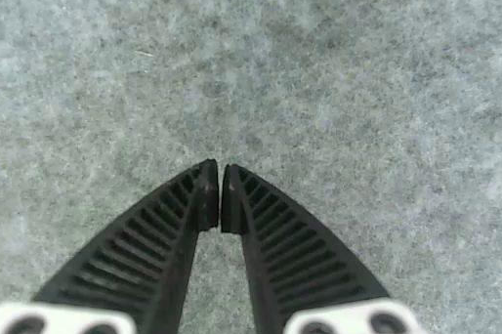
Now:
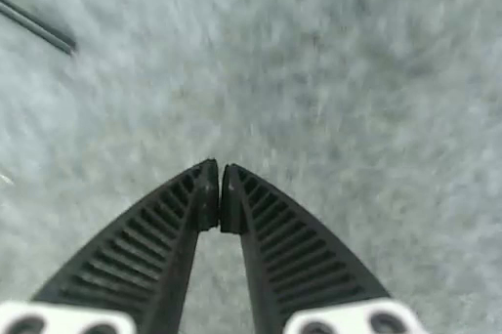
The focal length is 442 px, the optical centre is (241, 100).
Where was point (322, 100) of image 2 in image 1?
[236, 88]
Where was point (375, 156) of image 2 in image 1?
[300, 140]
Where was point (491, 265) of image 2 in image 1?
[438, 238]
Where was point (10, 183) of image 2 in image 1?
out of view
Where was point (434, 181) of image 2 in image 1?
[364, 158]
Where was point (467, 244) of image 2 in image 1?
[409, 220]
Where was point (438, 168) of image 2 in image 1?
[367, 144]
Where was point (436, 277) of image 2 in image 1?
[382, 259]
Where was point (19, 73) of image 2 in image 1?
out of view
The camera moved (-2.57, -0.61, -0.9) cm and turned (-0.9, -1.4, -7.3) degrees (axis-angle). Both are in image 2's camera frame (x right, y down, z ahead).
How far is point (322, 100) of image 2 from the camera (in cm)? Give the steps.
Same point in image 1: (236, 88)
Lens distortion: small
Corrected for the turn = (236, 88) rotated by (0.9, 1.4, 7.3) degrees = (249, 81)
Parallax in x = 249 - 322 = -73 px
Pixels from centre = 249 - 241 = 8 px
Depth = (focal length * move right - pixels from centre * move ahead) / parallax = (442 * (-2.57) - 8 * (-0.9)) / (-73) = (-1135.94 - (-7.2)) / (-73) = -1128.74 / (-73) = 15.5 cm
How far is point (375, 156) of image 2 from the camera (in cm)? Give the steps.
Same point in image 1: (300, 140)
Lens distortion: small
Corrected for the turn = (300, 140) rotated by (0.9, 1.4, 7.3) degrees = (306, 141)
Parallax in x = 306 - 375 = -69 px
Pixels from centre = 306 - 241 = 65 px
Depth = (focal length * move right - pixels from centre * move ahead) / parallax = (442 * (-2.57) - 65 * (-0.9)) / (-69) = (-1135.94 - (-58.5)) / (-69) = -1077.44 / (-69) = 15.6 cm
